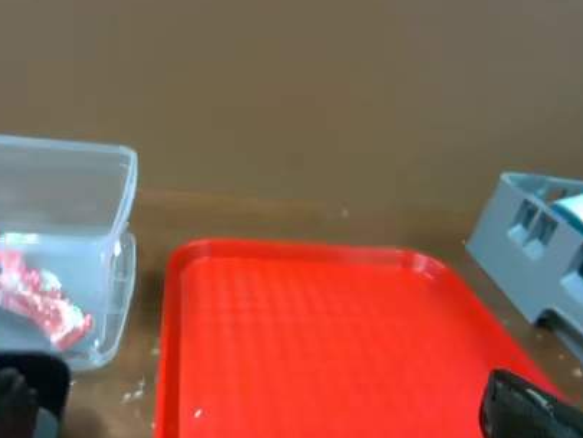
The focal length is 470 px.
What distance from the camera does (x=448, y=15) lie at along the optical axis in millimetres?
572

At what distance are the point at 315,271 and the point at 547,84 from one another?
1.369ft

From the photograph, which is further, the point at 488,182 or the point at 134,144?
the point at 488,182

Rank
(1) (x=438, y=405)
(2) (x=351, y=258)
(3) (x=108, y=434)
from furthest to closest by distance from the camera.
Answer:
(2) (x=351, y=258)
(1) (x=438, y=405)
(3) (x=108, y=434)

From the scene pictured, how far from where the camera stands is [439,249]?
58.7 cm

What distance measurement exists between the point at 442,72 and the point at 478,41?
0.179ft

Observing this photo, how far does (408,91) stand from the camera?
1.993ft

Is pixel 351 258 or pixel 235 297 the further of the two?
pixel 351 258

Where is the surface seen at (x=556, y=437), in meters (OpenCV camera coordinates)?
(0.041, 0.034, 0.074)

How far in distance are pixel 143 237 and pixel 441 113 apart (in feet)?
1.351

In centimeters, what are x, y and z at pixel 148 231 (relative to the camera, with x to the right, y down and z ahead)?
(-15.7, 1.3, 50.3)

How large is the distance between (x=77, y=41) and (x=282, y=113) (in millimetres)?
251

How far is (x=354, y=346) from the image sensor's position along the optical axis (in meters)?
0.390

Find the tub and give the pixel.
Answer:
(85, 228)

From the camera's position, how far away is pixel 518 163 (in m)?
0.688

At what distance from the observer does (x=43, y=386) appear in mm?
272

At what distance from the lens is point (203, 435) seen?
28.6 cm

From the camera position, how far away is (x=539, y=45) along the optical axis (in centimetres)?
61.1
